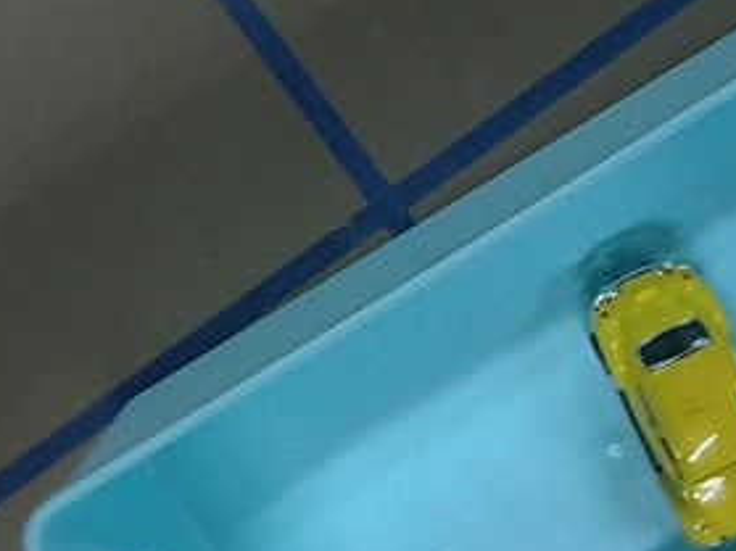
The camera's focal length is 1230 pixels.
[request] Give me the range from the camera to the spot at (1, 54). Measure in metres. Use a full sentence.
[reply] The camera is separated from the spot at (1, 54) by 0.430m.
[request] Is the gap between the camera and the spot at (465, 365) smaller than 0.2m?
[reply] No
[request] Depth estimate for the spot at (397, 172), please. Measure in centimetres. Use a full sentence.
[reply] Along the camera's viewing axis, the spot at (397, 172) is 44.3cm out.
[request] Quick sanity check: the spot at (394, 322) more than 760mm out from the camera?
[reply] No
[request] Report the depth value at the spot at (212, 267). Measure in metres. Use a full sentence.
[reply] In this image, the depth of the spot at (212, 267) is roughly 0.449m.
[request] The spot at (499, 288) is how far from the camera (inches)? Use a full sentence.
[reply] The depth of the spot at (499, 288) is 17.8in.
